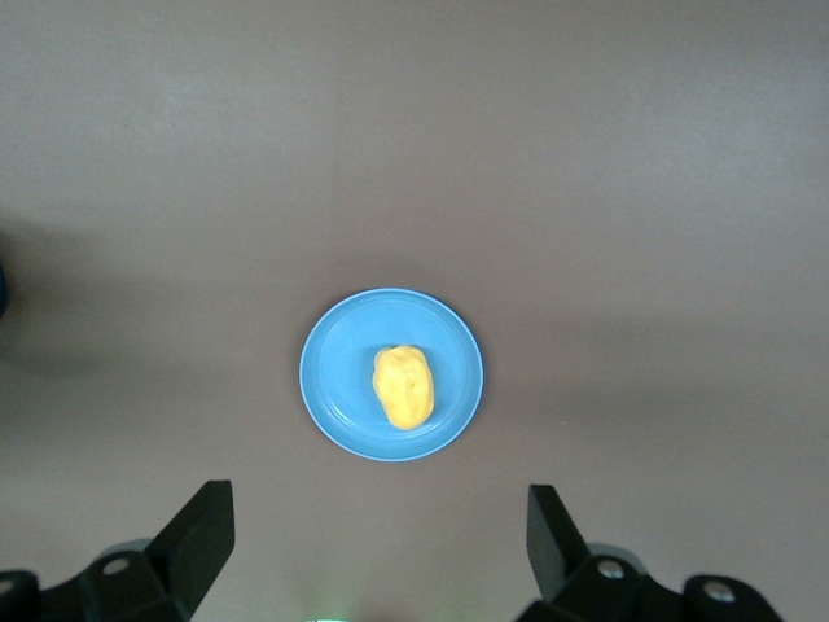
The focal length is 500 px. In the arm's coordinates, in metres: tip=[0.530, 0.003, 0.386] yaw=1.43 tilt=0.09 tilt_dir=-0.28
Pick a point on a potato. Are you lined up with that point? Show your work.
Potato: pixel (403, 385)
Where the gripper would land: (408, 296)
Error right in the image ≈ -0.005 m
Error up in the image ≈ -0.084 m
Image right, in the arm's axes = (cos(yaw), sin(yaw)) = (cos(1.43), sin(1.43)) = (0.140, 0.990)
Image up, in the arm's axes = (-sin(yaw), cos(yaw)) = (-0.990, 0.140)
Move = error right × image right + error up × image up = -0.005 × (0.140, 0.990) + (-0.084) × (-0.990, 0.140) = (0.082, -0.017) m
Goal = tip + move = (0.530, 0.003) + (0.082, -0.017) = (0.612, -0.014) m
Length of the move = √(0.082² + (-0.017)²) = 0.084 m
Lined up (within 0.02 m)? 0.084 ≥ 0.02, so no
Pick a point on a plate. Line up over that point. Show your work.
Plate: pixel (332, 376)
Where the gripper would land: (408, 296)
Error right in the image ≈ -0.086 m
Error up in the image ≈ -0.091 m
Image right, in the arm's axes = (cos(yaw), sin(yaw)) = (cos(1.43), sin(1.43)) = (0.140, 0.990)
Image up, in the arm's axes = (-sin(yaw), cos(yaw)) = (-0.990, 0.140)
Move = error right × image right + error up × image up = -0.086 × (0.140, 0.990) + (-0.091) × (-0.990, 0.140) = (0.078, -0.098) m
Goal = tip + move = (0.530, 0.003) + (0.078, -0.098) = (0.608, -0.095) m
Length of the move = √(0.078² + (-0.098)²) = 0.125 m
Lined up before the move (within 0.02 m)? 0.125 ≥ 0.02, so no
